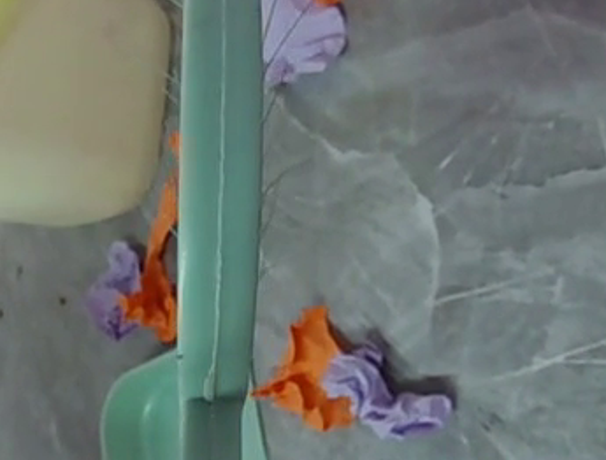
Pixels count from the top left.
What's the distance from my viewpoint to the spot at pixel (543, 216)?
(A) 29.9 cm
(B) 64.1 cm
(A)
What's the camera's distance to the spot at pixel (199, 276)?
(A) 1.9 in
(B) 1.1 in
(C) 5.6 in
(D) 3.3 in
(D)
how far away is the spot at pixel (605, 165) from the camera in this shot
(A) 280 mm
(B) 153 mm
(A)
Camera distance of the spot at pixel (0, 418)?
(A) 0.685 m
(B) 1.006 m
(A)
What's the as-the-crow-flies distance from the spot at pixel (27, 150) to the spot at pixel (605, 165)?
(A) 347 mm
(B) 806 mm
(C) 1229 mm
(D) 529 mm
(A)
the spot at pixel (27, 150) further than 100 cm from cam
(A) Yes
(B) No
(B)
